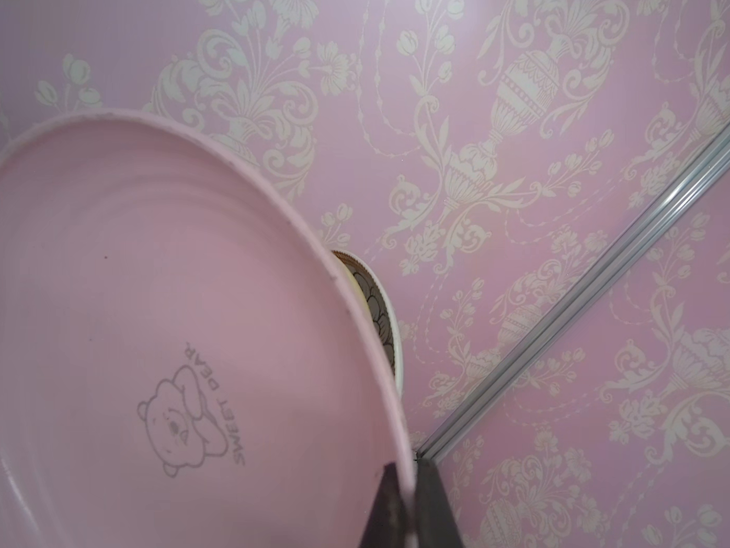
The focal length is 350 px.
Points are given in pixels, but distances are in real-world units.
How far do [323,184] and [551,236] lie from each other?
378mm

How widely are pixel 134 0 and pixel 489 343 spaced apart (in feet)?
2.192

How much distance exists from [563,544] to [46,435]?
677mm

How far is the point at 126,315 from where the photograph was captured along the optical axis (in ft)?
0.469

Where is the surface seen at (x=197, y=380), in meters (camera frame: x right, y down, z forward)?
(-0.058, 0.035, 0.132)

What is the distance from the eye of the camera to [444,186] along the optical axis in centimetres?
49.1

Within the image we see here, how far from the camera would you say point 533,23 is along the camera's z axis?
397 mm

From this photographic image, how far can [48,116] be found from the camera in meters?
0.401

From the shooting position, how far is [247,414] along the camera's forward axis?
125 mm

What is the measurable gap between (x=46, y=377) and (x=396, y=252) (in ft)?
1.402

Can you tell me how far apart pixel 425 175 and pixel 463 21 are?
0.544ft

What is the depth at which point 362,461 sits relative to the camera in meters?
0.105

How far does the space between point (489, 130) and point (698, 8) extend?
11.47 inches

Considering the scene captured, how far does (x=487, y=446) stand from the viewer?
71.6cm

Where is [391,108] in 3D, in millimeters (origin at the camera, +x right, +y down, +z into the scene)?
(34, -187, 430)

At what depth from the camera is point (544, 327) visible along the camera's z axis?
2.150 ft

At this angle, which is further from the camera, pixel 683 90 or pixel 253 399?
pixel 683 90

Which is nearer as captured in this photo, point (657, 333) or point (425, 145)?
point (425, 145)

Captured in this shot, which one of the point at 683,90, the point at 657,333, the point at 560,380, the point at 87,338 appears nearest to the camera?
the point at 87,338

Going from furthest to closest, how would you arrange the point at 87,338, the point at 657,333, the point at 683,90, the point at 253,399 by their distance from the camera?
1. the point at 657,333
2. the point at 683,90
3. the point at 87,338
4. the point at 253,399

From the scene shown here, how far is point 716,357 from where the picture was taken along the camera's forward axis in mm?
432

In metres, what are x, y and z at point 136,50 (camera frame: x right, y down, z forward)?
(-0.222, -0.204, 0.379)

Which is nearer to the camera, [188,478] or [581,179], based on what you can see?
[188,478]
